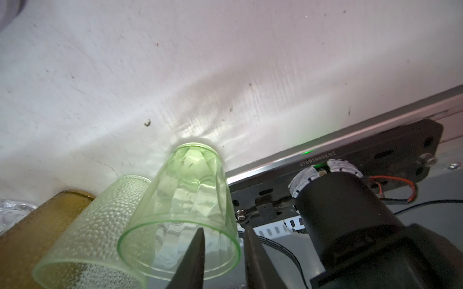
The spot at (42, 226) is 4cm above the table.
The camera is 12cm above the table.
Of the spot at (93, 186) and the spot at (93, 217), the spot at (93, 186) is lower.
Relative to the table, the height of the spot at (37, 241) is 5cm.
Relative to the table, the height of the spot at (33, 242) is 6cm.
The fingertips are 7cm off the table.
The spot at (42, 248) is 6cm above the table.
